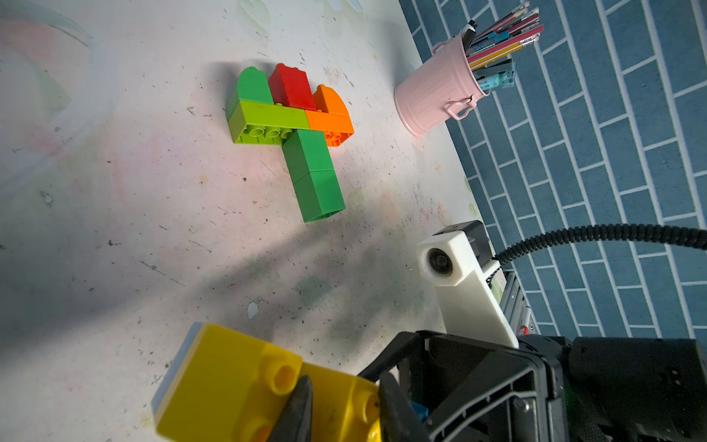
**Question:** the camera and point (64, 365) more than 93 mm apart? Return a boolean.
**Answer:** True

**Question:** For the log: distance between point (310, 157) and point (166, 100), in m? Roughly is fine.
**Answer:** 0.12 m

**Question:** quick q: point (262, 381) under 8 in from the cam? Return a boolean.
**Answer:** True

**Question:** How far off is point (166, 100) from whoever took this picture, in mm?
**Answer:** 194 mm

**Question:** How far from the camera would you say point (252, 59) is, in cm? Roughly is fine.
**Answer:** 25 cm

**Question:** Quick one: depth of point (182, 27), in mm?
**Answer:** 213 mm

